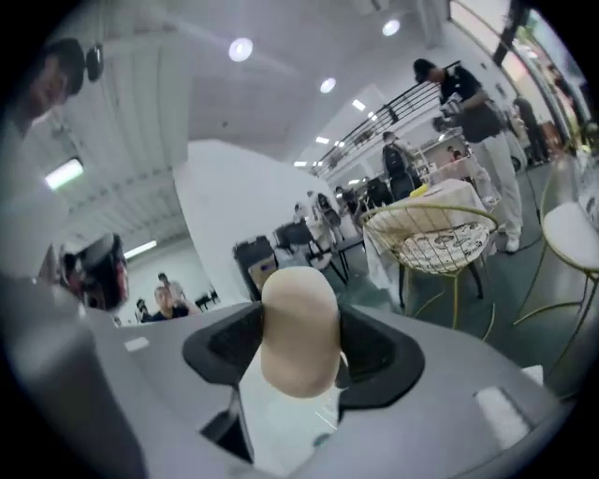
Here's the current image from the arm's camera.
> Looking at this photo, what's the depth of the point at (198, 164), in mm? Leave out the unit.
2242
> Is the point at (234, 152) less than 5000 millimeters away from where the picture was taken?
Yes.
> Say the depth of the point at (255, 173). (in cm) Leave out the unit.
303
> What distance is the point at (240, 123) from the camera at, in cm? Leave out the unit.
447
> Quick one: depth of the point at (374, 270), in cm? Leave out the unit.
84
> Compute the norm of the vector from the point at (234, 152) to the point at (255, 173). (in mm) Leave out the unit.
768
